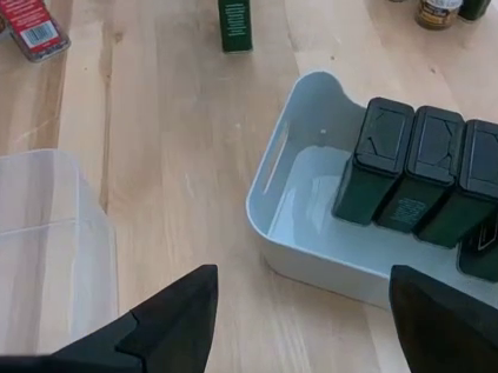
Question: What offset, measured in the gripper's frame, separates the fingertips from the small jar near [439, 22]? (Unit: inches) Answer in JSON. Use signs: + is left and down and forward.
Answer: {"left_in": -6.7, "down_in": -4.1, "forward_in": 13.8}

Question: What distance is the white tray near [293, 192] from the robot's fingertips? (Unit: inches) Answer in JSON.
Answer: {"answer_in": 8.5}

